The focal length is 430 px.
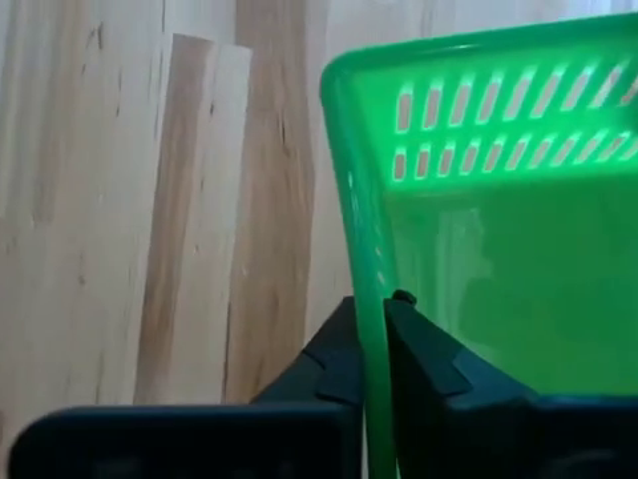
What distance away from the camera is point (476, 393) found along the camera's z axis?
60 mm

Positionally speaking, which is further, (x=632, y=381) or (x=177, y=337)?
(x=177, y=337)

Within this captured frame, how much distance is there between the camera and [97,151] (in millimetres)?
228

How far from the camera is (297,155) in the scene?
0.26 metres

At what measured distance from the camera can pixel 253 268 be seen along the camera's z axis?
0.798ft

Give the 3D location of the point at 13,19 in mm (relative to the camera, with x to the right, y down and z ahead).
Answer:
(-157, -114, 223)

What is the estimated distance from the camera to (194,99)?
0.24m

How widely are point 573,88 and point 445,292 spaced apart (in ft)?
0.26

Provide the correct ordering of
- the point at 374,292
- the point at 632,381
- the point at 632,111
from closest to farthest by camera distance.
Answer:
1. the point at 374,292
2. the point at 632,111
3. the point at 632,381

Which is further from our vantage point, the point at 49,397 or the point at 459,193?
the point at 49,397

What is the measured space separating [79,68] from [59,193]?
0.222 ft

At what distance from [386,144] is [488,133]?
35mm

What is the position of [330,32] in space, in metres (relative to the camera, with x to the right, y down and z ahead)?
(0.007, -0.128, 0.266)

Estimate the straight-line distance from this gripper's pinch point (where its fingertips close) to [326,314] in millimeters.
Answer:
145

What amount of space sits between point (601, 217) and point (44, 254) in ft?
0.83

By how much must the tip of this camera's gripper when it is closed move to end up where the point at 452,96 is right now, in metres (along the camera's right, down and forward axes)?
(0.025, -0.060, 0.013)

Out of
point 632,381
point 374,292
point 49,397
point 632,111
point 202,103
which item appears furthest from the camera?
point 202,103

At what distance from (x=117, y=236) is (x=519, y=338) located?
0.20 metres

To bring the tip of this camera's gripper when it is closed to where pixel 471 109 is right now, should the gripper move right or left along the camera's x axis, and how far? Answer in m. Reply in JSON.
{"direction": "right", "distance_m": 0.033}

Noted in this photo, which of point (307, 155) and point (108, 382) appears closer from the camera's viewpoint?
point (108, 382)

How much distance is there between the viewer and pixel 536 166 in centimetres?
16.1

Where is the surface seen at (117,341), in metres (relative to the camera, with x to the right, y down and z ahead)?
(-0.104, 0.053, 0.223)

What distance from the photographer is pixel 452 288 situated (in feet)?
0.53

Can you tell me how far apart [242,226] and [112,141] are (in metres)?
0.08

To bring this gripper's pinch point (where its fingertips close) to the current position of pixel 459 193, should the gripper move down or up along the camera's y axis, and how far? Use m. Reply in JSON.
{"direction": "up", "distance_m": 0.037}

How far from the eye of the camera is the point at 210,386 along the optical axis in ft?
0.76

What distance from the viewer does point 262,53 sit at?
25.5 cm
